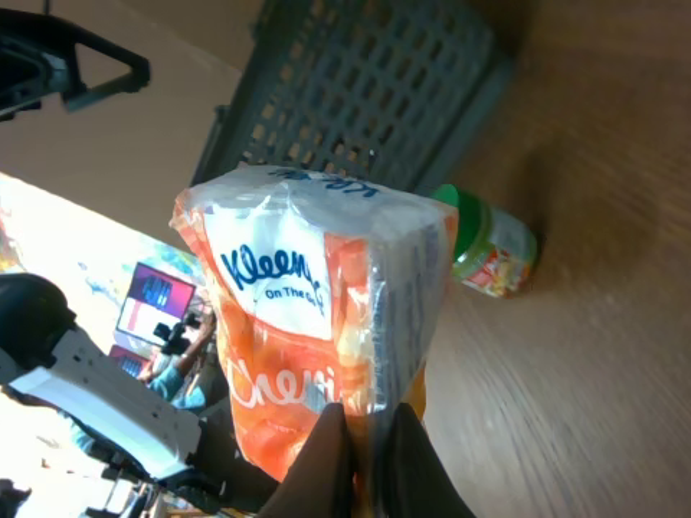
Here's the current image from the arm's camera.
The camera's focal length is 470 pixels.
How far off is pixel 370,30 from whoever took this picture (cm)? Roughly is fine. -> 49 cm
How far does the camera sit from pixel 467,456 (cm)? Roughly is fine. -> 34 cm
Work out how far pixel 370,30 is from pixel 529,255. Give it in cm. Roughly is fine. -> 30 cm
How far back from the lens is pixel 652,68 (cm)? Roughly is fine. -> 34 cm
What's the distance to pixel 43,125 from the camera position (cm)? Roughly is fine. -> 92 cm
